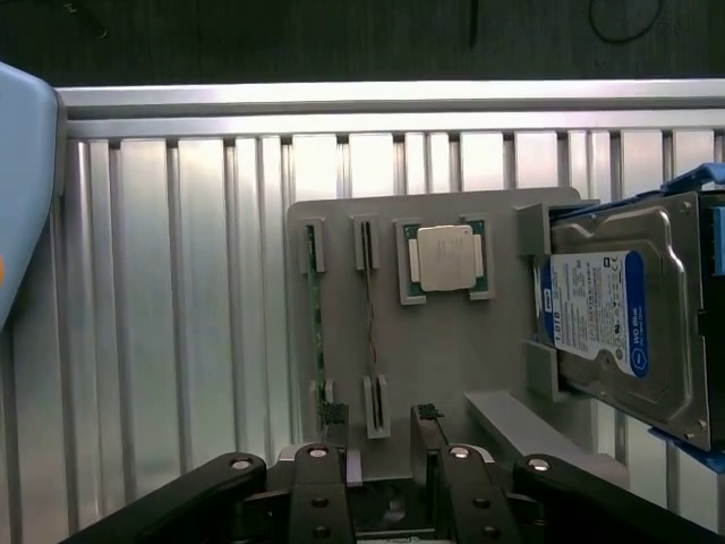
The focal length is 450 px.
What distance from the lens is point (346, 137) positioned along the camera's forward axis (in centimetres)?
31.9

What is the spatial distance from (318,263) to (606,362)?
0.17 m

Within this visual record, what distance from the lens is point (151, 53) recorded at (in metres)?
1.14

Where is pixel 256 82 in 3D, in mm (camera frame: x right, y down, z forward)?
(-272, -505, 1148)

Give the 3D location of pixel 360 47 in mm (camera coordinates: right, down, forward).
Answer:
(-2, -603, 1162)

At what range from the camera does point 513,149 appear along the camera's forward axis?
0.32 meters

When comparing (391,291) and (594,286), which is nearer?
(594,286)

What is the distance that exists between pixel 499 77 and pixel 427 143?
3.351 feet

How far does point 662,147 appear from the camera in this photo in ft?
1.07

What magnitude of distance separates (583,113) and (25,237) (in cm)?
38.4

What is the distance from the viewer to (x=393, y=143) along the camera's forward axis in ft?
1.06

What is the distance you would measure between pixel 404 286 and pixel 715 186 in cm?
17.4

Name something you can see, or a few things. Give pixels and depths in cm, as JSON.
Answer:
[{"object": "CPU", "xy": [449, 257], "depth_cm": 29.9}, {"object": "holder", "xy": [453, 363], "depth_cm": 31.4}, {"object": "ram", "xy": [369, 306], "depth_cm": 30.7}]

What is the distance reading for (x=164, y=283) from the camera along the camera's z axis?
31.1 centimetres

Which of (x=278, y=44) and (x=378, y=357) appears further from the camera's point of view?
(x=278, y=44)

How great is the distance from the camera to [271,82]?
1151 mm

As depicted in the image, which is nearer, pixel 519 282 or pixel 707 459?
pixel 707 459

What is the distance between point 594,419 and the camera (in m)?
0.33
